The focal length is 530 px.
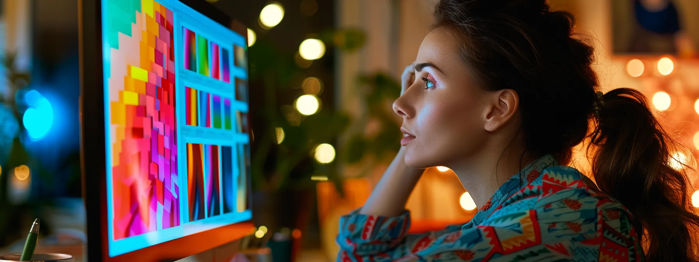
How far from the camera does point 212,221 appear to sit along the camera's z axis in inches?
31.2

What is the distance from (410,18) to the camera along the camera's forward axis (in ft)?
9.08

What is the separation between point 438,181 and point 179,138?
2188 mm

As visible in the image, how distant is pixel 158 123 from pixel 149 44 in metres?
0.09

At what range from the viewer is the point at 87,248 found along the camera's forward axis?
506 mm

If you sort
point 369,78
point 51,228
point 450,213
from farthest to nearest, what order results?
point 450,213
point 369,78
point 51,228

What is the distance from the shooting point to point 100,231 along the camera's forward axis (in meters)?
0.51

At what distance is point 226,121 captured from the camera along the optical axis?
85cm

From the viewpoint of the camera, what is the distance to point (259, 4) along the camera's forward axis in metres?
2.46

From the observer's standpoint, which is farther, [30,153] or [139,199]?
[30,153]

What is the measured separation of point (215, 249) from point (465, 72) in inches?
18.9

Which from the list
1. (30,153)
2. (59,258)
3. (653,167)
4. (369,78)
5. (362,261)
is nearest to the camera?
(59,258)

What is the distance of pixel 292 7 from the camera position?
255cm

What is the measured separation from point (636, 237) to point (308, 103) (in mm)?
1857

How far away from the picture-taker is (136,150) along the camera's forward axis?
0.59 m

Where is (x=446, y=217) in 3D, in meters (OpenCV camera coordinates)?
(0.51, 0.45, 2.78)

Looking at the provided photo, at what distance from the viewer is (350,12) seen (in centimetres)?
268

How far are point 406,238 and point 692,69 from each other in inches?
107

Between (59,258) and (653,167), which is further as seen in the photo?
(653,167)

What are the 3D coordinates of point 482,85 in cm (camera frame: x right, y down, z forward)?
(19, -6, 75)

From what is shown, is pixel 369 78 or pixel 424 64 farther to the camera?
pixel 369 78

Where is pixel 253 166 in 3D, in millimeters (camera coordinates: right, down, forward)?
(-303, 112, 1685)

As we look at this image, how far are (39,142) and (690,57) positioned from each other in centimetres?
318
